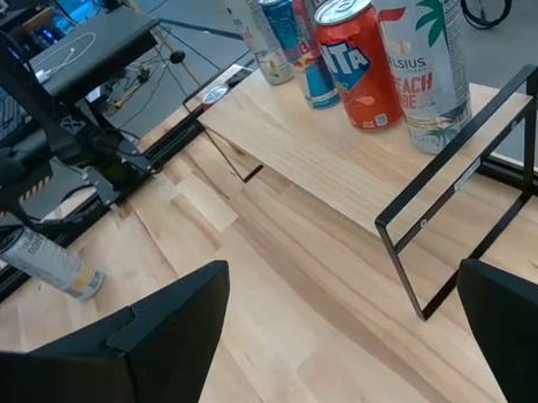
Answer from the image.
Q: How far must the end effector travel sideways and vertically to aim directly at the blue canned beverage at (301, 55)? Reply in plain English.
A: Getting the TCP in line with the blue canned beverage at (301, 55) takes 2.3cm to the left and 6.9cm up.
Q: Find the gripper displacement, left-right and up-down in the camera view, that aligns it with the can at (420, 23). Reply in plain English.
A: The planar move that aligns the end effector with the can at (420, 23) is 6.0cm to the right and 8.4cm up.
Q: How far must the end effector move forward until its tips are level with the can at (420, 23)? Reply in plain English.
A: Depth-wise, along the approach, the can at (420, 23) lies in front of the fingers by 17.7cm.
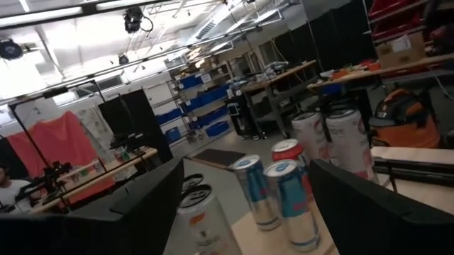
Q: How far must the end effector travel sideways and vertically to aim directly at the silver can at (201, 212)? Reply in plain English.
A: Getting the TCP in line with the silver can at (201, 212) takes 4.6cm to the left and 14.7cm down.
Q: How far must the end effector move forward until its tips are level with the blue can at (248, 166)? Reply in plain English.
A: Depth-wise, along the approach, the blue can at (248, 166) lies in front of the fingers by 26.2cm.
